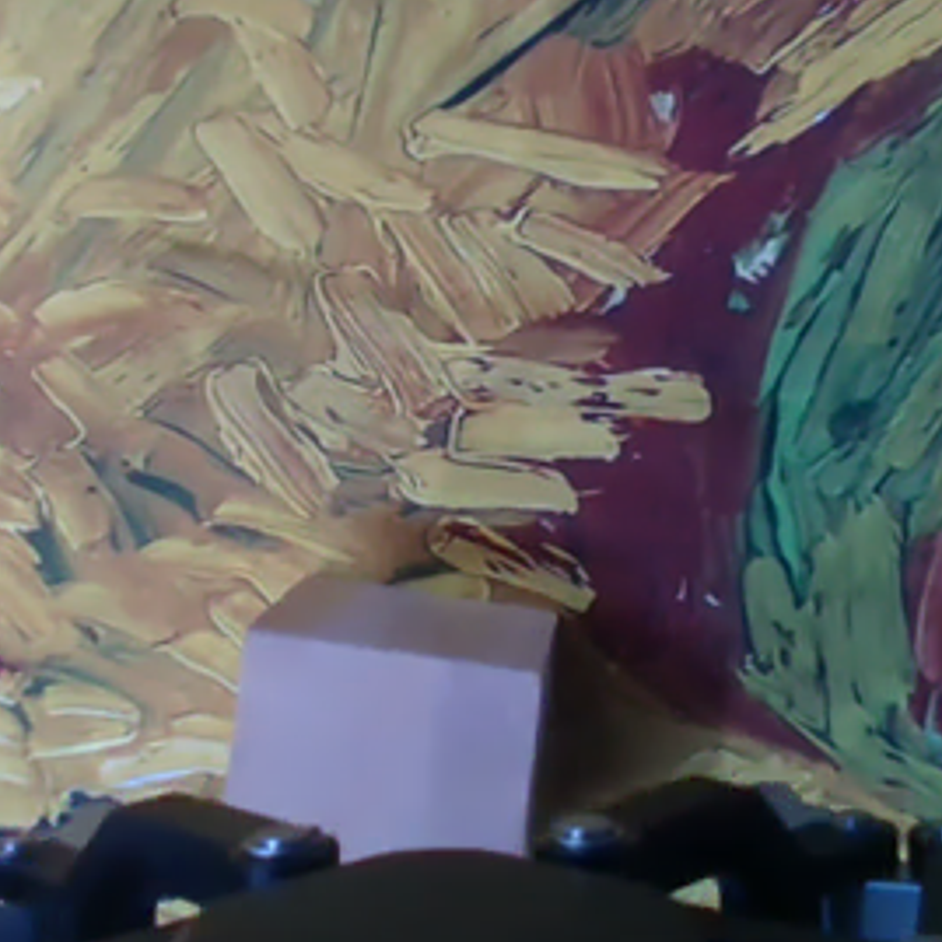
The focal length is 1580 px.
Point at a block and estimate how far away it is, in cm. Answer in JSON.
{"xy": [393, 674], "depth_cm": 30.3}
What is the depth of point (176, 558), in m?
0.37
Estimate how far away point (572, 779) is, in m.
0.36
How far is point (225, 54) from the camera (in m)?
0.37
